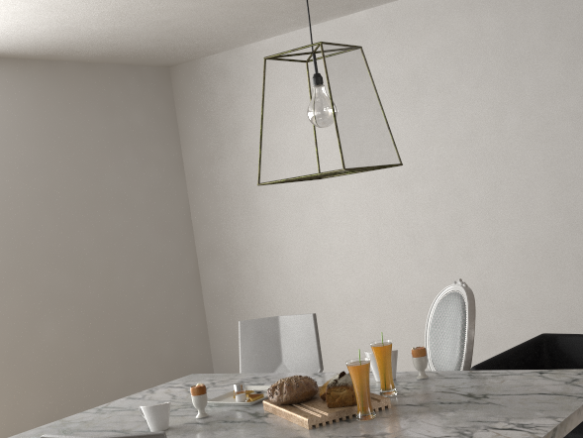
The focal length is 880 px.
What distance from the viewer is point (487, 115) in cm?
509

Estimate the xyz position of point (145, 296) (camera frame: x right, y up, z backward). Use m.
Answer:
(-1.01, -0.54, -6.21)

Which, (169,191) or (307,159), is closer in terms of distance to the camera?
(307,159)

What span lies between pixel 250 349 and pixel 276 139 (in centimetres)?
251

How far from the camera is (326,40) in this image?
18.8 feet

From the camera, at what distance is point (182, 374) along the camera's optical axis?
252 inches

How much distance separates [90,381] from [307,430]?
11.9ft

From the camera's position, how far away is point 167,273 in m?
6.39

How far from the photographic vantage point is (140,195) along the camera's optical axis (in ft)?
20.6

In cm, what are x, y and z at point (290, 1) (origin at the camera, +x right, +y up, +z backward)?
(0, 125, -505)

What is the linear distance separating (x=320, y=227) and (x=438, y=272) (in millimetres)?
928

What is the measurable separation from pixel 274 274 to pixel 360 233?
2.63 feet

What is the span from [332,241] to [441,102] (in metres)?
1.22

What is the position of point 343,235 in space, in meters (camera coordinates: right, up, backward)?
(0.35, -0.11, -5.81)

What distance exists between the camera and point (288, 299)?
6.15 meters

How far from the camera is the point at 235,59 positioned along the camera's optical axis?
623 cm

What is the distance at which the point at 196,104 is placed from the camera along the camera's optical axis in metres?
6.50

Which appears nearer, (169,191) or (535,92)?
(535,92)

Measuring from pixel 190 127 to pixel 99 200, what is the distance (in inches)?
38.1

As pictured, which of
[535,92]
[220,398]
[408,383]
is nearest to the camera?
[408,383]

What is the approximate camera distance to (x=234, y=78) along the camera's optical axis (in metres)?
6.26

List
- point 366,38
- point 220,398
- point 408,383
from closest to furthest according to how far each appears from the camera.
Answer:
point 408,383 → point 220,398 → point 366,38

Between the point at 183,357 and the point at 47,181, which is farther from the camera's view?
the point at 183,357
